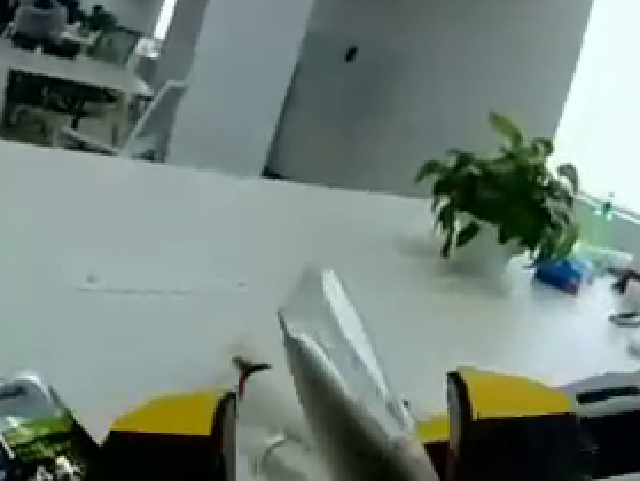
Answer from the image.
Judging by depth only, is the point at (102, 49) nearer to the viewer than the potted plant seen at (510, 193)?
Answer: No
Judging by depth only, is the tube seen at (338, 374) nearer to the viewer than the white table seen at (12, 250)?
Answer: Yes
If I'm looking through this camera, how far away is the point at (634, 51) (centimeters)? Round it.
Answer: Approximately 202 centimeters
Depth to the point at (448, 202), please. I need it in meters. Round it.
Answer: Approximately 1.08 meters
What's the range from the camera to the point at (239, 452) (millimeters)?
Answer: Approximately 412 millimeters
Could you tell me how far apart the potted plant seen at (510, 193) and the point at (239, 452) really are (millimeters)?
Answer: Approximately 794 millimeters
